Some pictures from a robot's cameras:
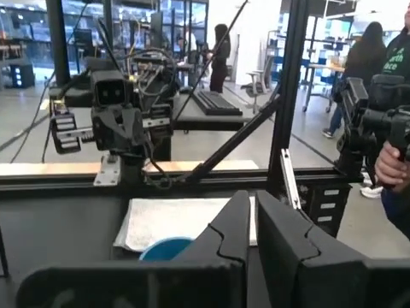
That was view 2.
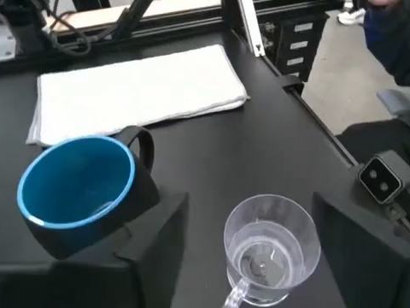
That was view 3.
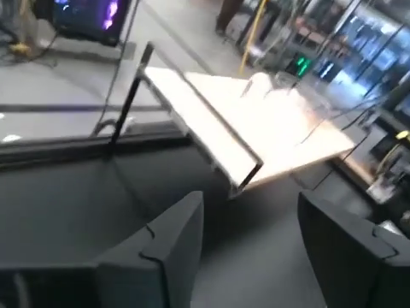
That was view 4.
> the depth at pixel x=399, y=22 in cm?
395.9 centimeters, roughly.
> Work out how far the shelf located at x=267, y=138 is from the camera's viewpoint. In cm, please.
I'd say 38.7 centimeters.
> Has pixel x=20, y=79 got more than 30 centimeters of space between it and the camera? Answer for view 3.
yes
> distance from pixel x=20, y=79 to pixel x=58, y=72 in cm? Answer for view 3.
My estimate is 6.9 centimeters.
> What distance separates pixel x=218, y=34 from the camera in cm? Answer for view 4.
Pixel x=218, y=34 sits about 504.7 centimeters away.
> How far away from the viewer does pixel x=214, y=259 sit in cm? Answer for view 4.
Pixel x=214, y=259 sits about 38.5 centimeters away.
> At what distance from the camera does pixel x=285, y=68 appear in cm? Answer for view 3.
68.8 centimeters or so.
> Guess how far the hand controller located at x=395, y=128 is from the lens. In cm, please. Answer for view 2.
Its depth is about 62.2 centimeters.
